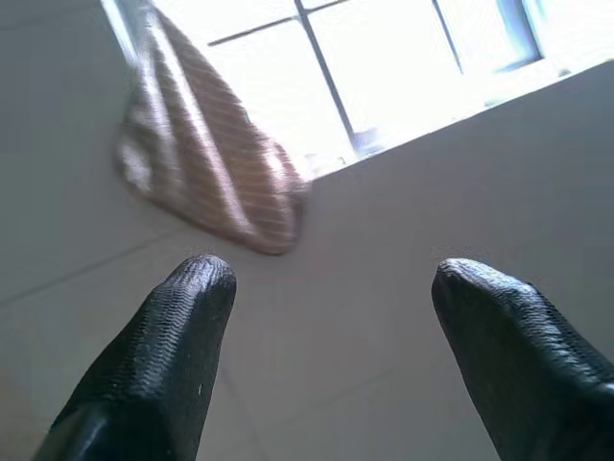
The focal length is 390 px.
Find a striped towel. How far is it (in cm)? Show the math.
Location: (206, 163)
Edges: (131, 186), (235, 95)
Span in pixels = √((235 − 131)² + (186 − 95)²) = 138 px
Real span ≈ 17.1 cm
Distance = focal length × real span / span in pixels = 390 × 17.1 / 138 = 48.3 cm
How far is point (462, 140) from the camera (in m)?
0.522
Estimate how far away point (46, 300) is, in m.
0.463
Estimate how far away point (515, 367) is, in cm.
6.7
